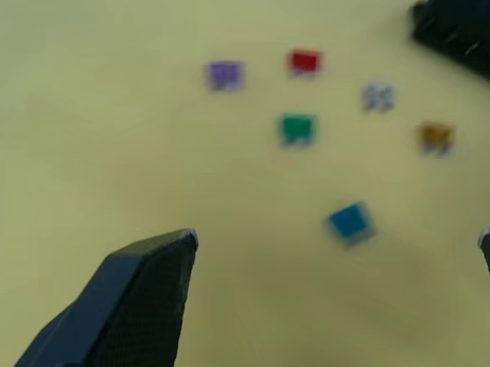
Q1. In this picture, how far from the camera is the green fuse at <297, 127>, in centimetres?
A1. The depth is 22.3 centimetres.

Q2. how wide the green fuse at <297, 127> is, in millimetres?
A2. I'd say 18 millimetres.

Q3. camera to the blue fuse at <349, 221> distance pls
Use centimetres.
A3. The blue fuse at <349, 221> sits about 19.2 centimetres away.

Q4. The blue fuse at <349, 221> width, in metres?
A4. Maybe 0.017 metres.

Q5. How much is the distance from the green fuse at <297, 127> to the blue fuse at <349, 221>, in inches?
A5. My estimate is 2.5 inches.

